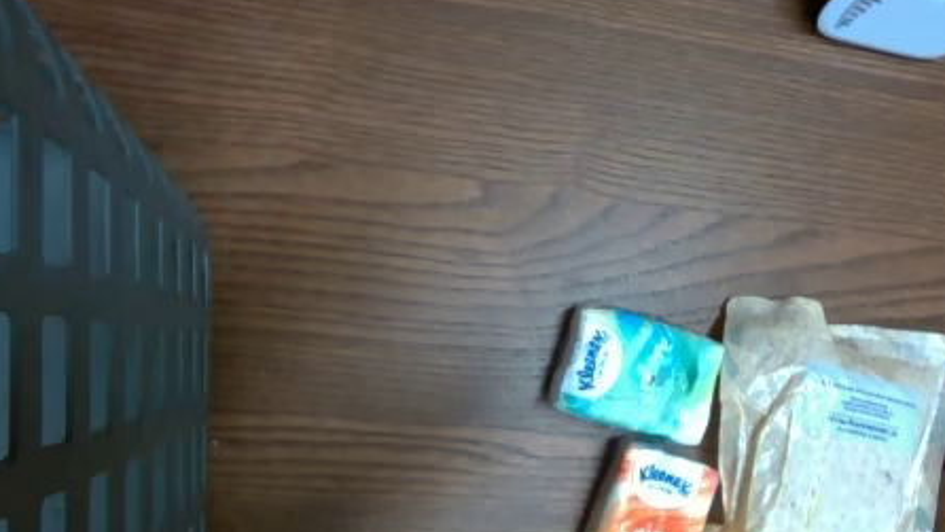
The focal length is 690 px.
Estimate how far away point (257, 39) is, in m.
0.32
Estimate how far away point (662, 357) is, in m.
0.33
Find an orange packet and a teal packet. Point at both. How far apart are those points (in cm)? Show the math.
Orange packet: pixel (662, 486), depth ≈ 33.6 cm
Teal packet: pixel (638, 369), depth ≈ 33.0 cm
Offset across the image ≈ 5.8 cm
Depth offset = 33.6 − 33.0 = 0.6 cm
Distance = √(offset across the image² + depth offset²) = √(5.8² + 0.6²) = 5.8 cm
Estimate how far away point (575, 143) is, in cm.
35.2
